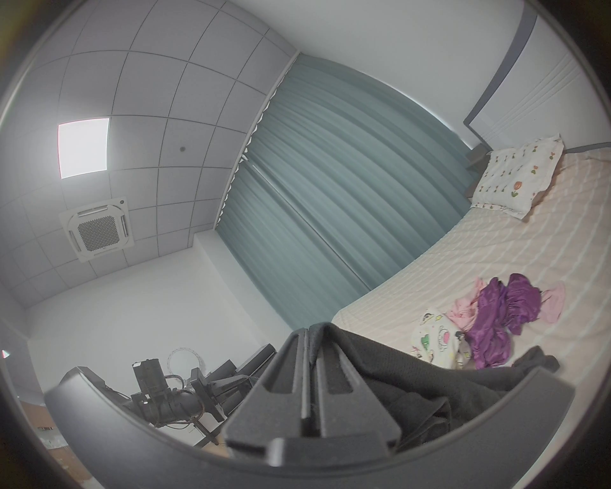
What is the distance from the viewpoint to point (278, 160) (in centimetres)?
194.7

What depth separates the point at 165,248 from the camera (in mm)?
2431

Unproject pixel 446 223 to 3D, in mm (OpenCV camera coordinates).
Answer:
(1279, -191, 1200)

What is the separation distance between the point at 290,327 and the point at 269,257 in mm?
1270

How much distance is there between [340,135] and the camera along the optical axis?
4.874 feet

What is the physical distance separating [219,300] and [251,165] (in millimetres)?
2310

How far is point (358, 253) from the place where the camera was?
173.5 centimetres

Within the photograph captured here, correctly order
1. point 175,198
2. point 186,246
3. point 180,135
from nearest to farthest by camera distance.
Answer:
point 180,135 < point 175,198 < point 186,246

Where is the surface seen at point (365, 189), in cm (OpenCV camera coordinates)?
(59.7, -54.3, 152.0)

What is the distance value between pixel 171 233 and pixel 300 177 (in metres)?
2.35

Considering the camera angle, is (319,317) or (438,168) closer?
(438,168)

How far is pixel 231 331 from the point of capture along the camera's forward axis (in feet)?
7.88

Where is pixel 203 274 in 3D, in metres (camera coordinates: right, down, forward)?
(-1.911, 0.569, 2.751)

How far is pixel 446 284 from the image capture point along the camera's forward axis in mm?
580

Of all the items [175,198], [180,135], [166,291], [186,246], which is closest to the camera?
[180,135]

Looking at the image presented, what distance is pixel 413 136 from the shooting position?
1153 millimetres

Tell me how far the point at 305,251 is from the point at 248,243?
1.10m

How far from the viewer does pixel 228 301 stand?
2640 millimetres

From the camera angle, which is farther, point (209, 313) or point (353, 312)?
point (209, 313)

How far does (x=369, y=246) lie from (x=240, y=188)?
2.10 metres

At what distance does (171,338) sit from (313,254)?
8.098 ft

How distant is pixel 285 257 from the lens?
2.29 m

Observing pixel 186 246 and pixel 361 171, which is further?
pixel 186 246
